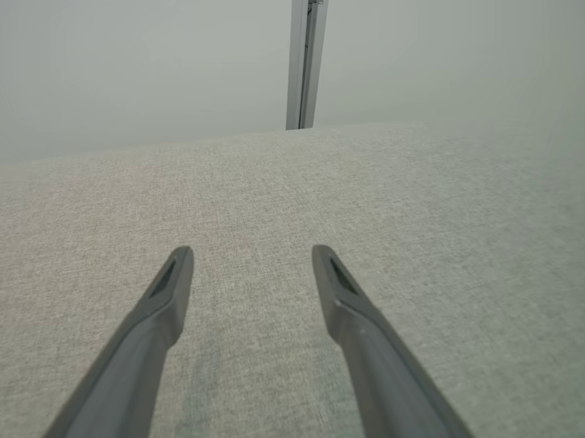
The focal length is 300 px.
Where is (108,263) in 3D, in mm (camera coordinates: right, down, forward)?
(-103, 25, 156)

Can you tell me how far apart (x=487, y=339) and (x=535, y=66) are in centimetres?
86.2

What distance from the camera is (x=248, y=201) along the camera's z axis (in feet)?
0.687

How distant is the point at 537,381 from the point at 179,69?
582 millimetres

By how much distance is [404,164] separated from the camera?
262 millimetres

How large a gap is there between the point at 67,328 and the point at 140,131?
1.650ft

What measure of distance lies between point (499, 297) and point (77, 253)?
23.0 cm

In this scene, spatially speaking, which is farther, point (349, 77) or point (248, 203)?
point (349, 77)

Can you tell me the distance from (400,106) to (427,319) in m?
0.653

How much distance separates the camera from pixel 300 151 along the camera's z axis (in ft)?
0.919

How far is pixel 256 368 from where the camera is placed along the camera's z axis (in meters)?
0.118

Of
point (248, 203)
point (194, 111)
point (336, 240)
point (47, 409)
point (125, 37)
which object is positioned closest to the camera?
point (47, 409)

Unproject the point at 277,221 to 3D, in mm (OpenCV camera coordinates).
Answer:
(-10, 2, 192)

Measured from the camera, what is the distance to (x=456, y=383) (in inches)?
4.72

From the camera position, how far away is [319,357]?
0.405 feet

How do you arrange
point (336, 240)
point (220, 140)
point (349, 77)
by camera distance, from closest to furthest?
point (336, 240) < point (220, 140) < point (349, 77)

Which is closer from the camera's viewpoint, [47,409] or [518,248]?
[47,409]

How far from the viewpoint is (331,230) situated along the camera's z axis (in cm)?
18.7

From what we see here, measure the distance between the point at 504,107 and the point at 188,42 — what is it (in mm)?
749

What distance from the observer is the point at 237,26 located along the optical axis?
499mm

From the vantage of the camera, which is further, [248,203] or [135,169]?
[135,169]

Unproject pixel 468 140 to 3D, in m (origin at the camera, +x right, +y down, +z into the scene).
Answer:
(0.177, -0.080, 0.320)

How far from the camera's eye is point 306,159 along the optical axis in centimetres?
26.7
